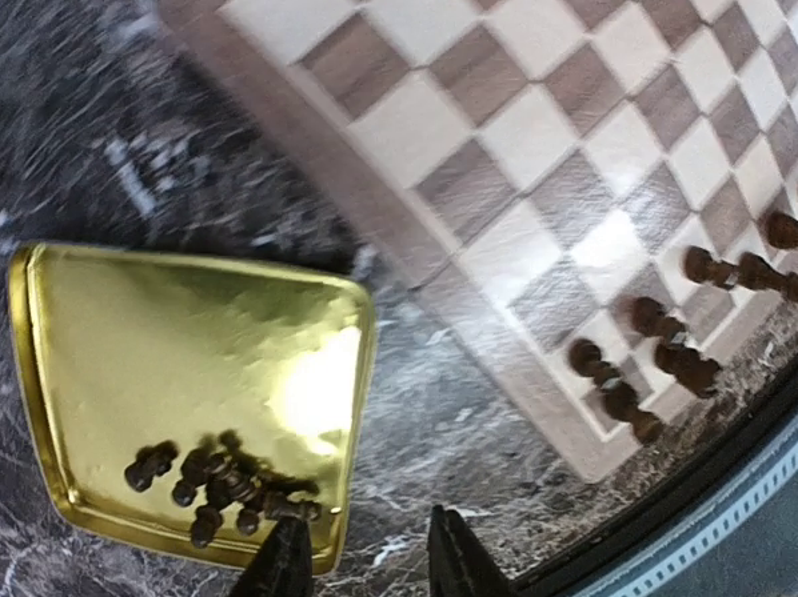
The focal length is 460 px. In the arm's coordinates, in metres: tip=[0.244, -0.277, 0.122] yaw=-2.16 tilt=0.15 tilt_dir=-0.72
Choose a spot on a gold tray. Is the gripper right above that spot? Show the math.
Gold tray: pixel (144, 348)
Where the gripper would land: (362, 348)
Error right in the image: about -0.101 m
Error up in the image: about 0.000 m
Image right, in the arm's axes = (cos(yaw), sin(yaw)) = (cos(-2.16), sin(-2.16)) = (-0.556, -0.831)
Image up, in the arm's axes = (-sin(yaw), cos(yaw)) = (0.831, -0.556)
Move = error right * image right + error up * image up = -0.101 * (-0.556, -0.831) + 0.000 * (0.831, -0.556) = (0.056, 0.084) m
Target = tip + move = (0.244, -0.277) + (0.056, 0.084) = (0.300, -0.193) m
Length of the move = sqrt(0.056^2 + 0.084^2) = 0.101 m
Lined up (within 0.02 m)? 0.101 >= 0.02, so no
